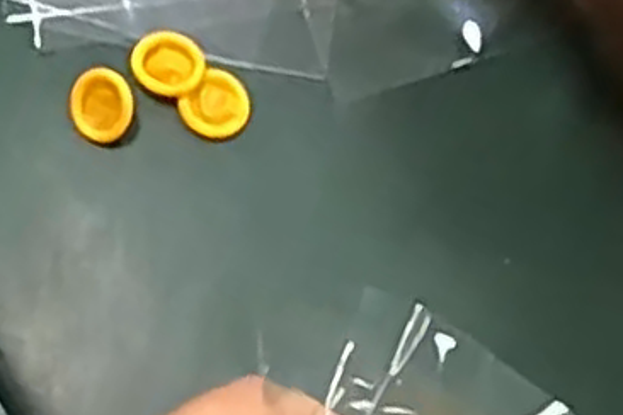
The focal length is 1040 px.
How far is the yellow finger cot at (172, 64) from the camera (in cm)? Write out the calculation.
Opposite edges: (129, 64), (206, 64)
Actual size ≈ 2.3 cm
Size in the image = 206 - 129 = 77 px
Depth = focal length · actual size / size in the image = 1040 · 2.3 / 77 = 31.1 cm
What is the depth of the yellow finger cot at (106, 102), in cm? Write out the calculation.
Opposite edges: (102, 66), (102, 147)
Actual size ≈ 2.3 cm
Size in the image = 147 - 66 = 81 px
Depth = focal length · actual size / size in the image = 1040 · 2.3 / 81 = 29.5 cm
